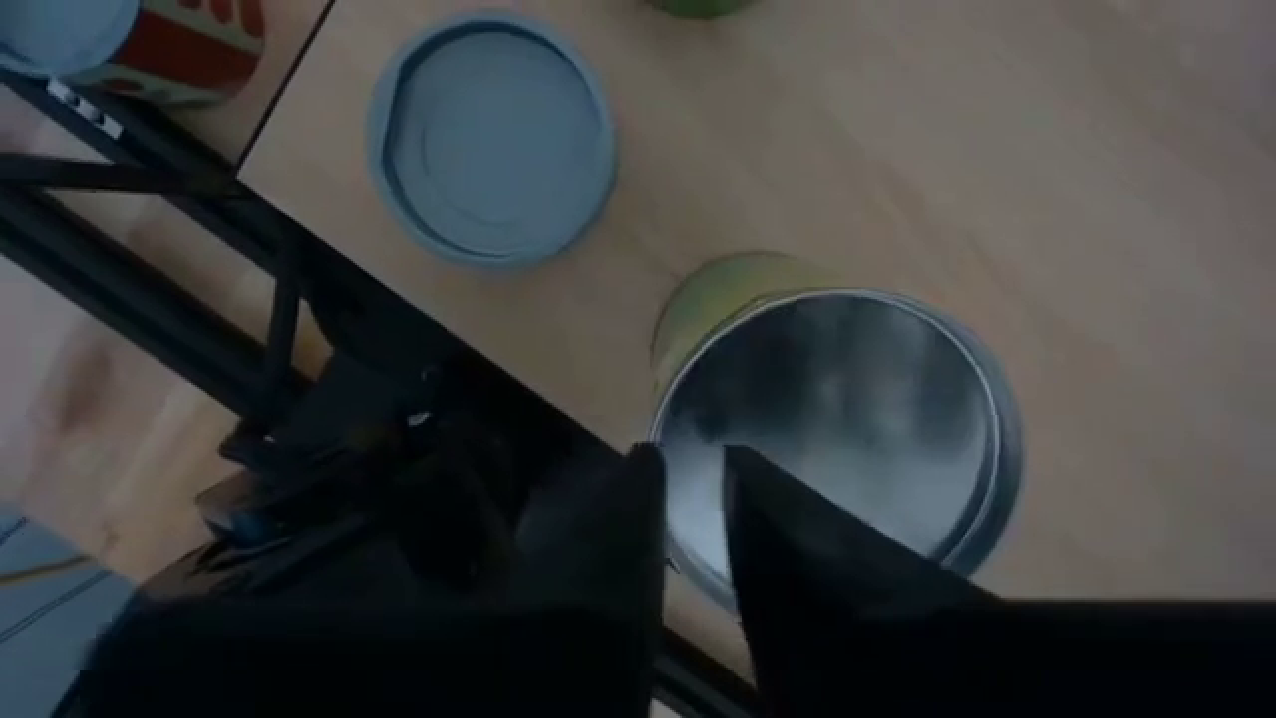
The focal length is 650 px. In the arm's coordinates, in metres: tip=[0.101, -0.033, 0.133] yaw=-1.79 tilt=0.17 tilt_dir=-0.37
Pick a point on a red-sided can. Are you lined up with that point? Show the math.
Red-sided can: pixel (138, 40)
Going straight down, the gripper lands at: (665, 361)
Offset right in the image: about -0.160 m
Offset up in the image: about 0.102 m
Image right, in the arm's axes = (cos(yaw), sin(yaw)) = (cos(-1.79), sin(-1.79)) = (-0.217, -0.976)
Image up, in the arm's axes = (-sin(yaw), cos(yaw)) = (0.976, -0.217)
Move = offset right * image right + offset up * image up = -0.160 * (-0.217, -0.976) + 0.102 * (0.976, -0.217) = (0.134, 0.134) m
Goal = tip + move = (0.101, -0.033) + (0.134, 0.134) = (0.235, 0.101) m
Length of the move = sqrt(0.134^2 + 0.134^2) = 0.190 m
Lined up (within 0.02 m)? 0.190 >= 0.02, so no
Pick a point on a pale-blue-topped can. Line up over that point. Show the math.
Pale-blue-topped can: pixel (491, 138)
Going straight down, the gripper lands at: (665, 361)
Offset right in the image: about -0.050 m
Offset up in the image: about 0.069 m
Image right, in the arm's axes = (cos(yaw), sin(yaw)) = (cos(-1.79), sin(-1.79)) = (-0.217, -0.976)
Image up, in the arm's axes = (-sin(yaw), cos(yaw)) = (0.976, -0.217)
Move = offset right * image right + offset up * image up = -0.050 * (-0.217, -0.976) + 0.069 * (0.976, -0.217) = (0.078, 0.034) m
Goal = tip + move = (0.101, -0.033) + (0.078, 0.034) = (0.179, 0.001) m
Length of the move = sqrt(0.078^2 + 0.034^2) = 0.085 m
Lined up already (within 0.02 m)? 0.085 >= 0.02, so no
